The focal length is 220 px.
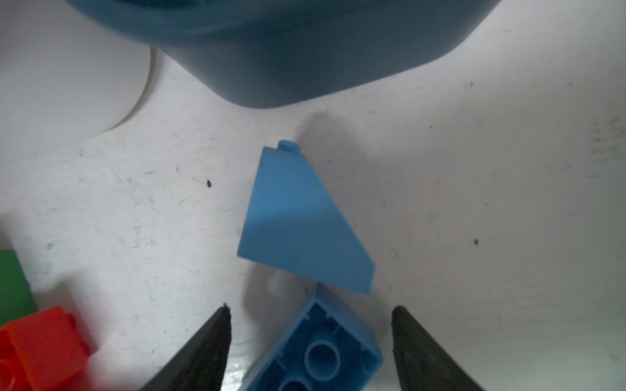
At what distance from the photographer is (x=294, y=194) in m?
0.077

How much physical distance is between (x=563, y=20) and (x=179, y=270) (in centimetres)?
21.8

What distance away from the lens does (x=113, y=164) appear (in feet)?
0.386

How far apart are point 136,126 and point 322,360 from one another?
140 mm

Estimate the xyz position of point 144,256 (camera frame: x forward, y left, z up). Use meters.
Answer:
(0.112, 0.086, -0.031)

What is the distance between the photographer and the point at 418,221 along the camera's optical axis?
0.103 meters

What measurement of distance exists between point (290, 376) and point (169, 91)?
0.455 feet

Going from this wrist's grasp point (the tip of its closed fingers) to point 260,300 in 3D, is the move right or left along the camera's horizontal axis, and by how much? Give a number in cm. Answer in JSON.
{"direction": "left", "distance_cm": 2.4}

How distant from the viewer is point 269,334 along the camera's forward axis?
105mm

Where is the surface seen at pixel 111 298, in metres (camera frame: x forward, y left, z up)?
(0.112, 0.103, -0.051)

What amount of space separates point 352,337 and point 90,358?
0.133 meters

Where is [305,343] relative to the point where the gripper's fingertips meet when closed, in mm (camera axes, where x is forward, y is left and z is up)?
(-8, 2, -6)

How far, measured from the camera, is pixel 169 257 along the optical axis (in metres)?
0.111

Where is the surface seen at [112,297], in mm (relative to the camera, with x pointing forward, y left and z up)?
(112, 102, -51)

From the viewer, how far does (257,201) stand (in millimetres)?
78

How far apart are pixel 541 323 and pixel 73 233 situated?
23.0cm

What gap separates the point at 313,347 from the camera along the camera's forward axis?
85mm

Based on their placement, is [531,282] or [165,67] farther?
[165,67]

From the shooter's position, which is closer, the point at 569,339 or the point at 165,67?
the point at 569,339

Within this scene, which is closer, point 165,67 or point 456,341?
point 456,341

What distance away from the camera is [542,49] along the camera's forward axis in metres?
0.103

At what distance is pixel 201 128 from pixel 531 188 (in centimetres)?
16.0

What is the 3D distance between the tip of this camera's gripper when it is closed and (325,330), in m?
0.010

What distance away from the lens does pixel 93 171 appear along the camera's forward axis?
118mm

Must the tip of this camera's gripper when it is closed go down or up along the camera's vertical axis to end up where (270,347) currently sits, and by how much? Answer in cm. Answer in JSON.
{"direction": "down", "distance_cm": 1.7}
